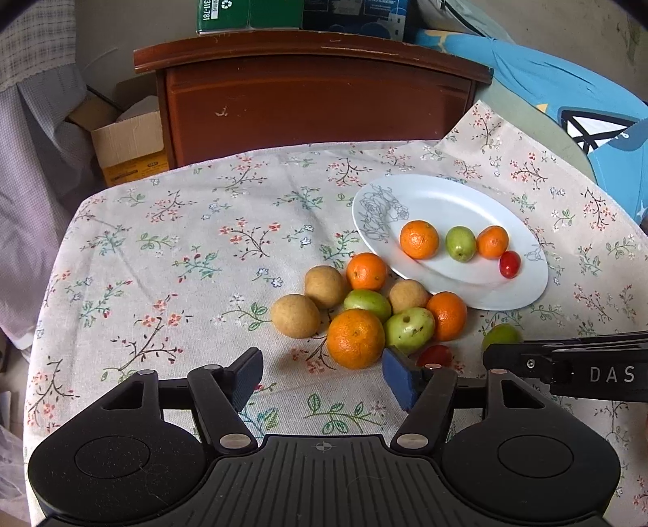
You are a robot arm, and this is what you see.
Suppose the small orange at (356, 333) and the green fruit at (460, 238) were shifted, keeping their distances from the camera, so it looked straight through both. Which would be at the back, the small orange at (356, 333) or the green fruit at (460, 238)? Answer: The green fruit.
Would a gripper moving from the green fruit at (460, 238) to the small orange at (356, 333) need to go leftward in the frame? Answer: Yes.
If someone pokes the right side of the small orange at (356, 333) from the camera's perspective, does it slide farther or closer with respect to the green fruit at (460, 238)? Answer: Farther.
With y measured upward from the image's bottom edge, is the y of the small orange at (356, 333) less than the y of the green fruit at (460, 238)? Answer: Yes.
